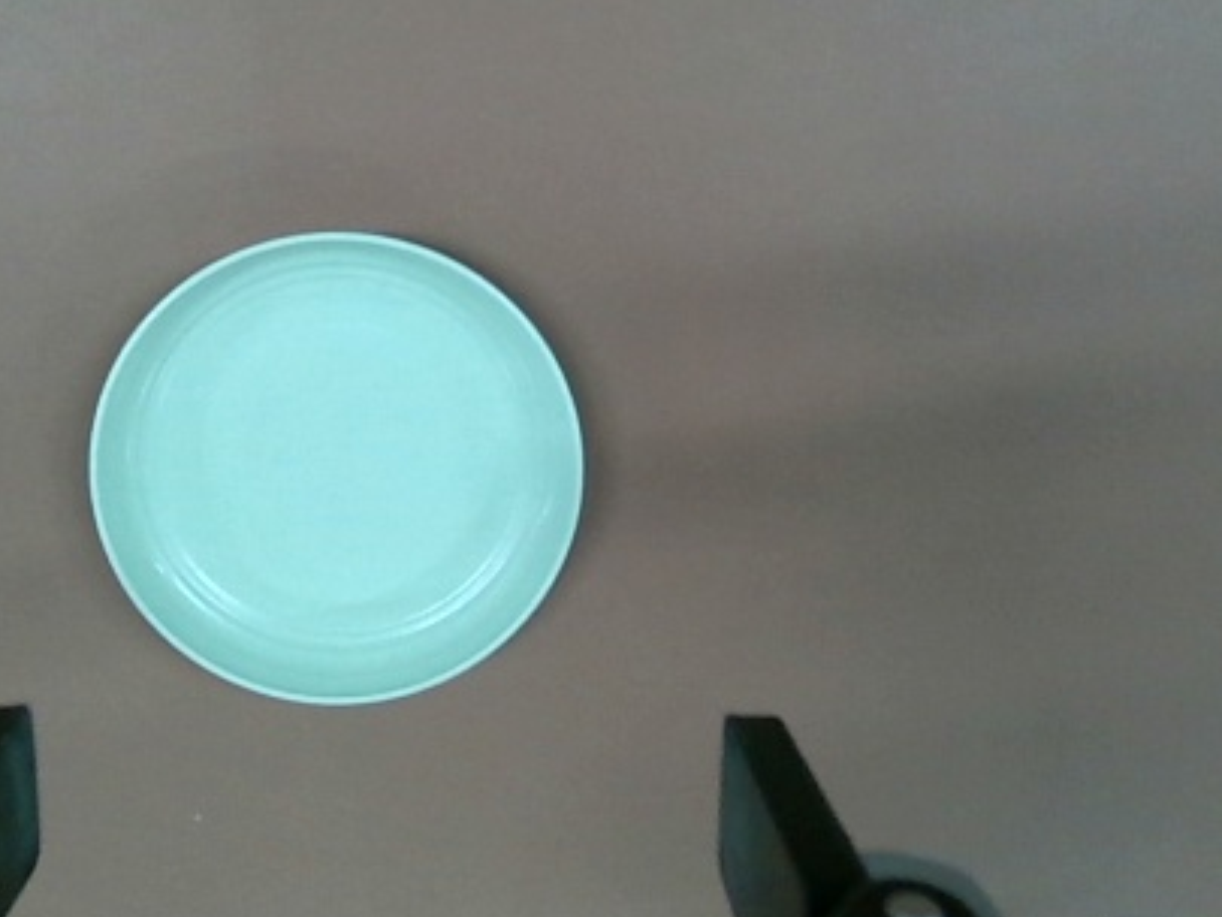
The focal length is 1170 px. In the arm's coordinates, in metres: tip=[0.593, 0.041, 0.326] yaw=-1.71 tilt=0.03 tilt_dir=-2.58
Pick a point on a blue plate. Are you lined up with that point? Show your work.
Blue plate: pixel (333, 438)
Going straight down, the gripper lands at: (414, 348)
Gap right in the image: about -0.035 m
Gap up in the image: about -0.038 m
Image right, in the arm's axes = (cos(yaw), sin(yaw)) = (cos(-1.71), sin(-1.71)) = (-0.139, -0.990)
Image up, in the arm's axes = (-sin(yaw), cos(yaw)) = (0.990, -0.139)
Move = gap right * image right + gap up * image up = -0.035 * (-0.139, -0.990) + (-0.038) * (0.990, -0.139) = (-0.033, 0.040) m
New position = tip + move = (0.593, 0.041) + (-0.033, 0.040) = (0.560, 0.081) m
Distance to move = sqrt((-0.033)^2 + 0.040^2) = 0.052 m
Lined up (within 0.02 m)? 0.052 >= 0.02, so no
